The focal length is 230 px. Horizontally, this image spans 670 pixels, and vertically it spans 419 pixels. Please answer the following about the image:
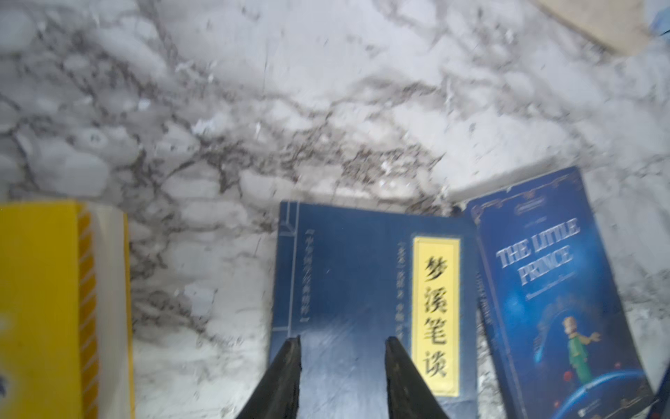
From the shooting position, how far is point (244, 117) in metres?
0.143

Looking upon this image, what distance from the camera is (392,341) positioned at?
0.297 ft

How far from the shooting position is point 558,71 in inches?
10.15

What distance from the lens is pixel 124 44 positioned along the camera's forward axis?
4.97 inches

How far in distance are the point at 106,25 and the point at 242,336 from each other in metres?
0.172

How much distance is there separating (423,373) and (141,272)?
162 millimetres

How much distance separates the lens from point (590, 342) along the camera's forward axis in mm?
203

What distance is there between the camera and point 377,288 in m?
0.141

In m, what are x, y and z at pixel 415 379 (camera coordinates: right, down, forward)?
(0.024, 0.047, 0.072)

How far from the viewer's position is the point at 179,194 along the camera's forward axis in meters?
0.128

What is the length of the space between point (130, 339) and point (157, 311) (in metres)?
0.014

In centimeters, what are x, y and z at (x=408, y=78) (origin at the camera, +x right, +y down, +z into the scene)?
(5.7, -10.0, 18.8)

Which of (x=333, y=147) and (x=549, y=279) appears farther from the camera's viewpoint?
(x=549, y=279)

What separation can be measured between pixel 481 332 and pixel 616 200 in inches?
9.92

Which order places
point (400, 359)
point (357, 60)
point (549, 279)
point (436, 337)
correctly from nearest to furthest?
point (400, 359) → point (436, 337) → point (357, 60) → point (549, 279)

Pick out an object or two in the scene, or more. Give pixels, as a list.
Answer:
- yellow book [43,308]

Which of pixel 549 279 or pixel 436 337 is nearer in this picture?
pixel 436 337

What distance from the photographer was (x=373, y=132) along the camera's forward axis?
172 millimetres
